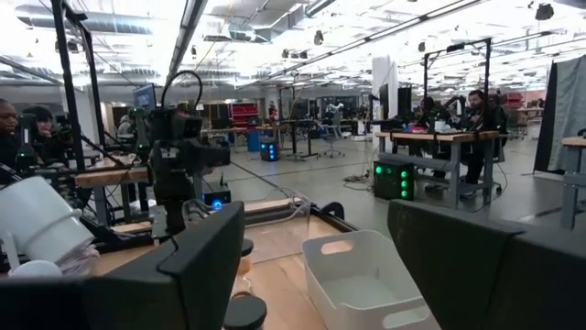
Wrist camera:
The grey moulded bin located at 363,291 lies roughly 42.3 centimeters from the fingertips.
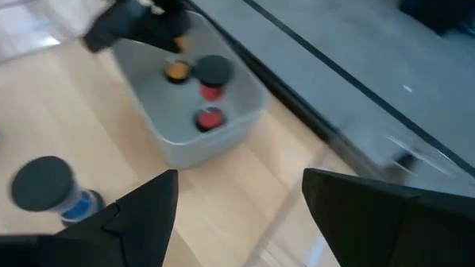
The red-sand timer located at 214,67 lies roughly 20.8 centimeters from the fingertips.
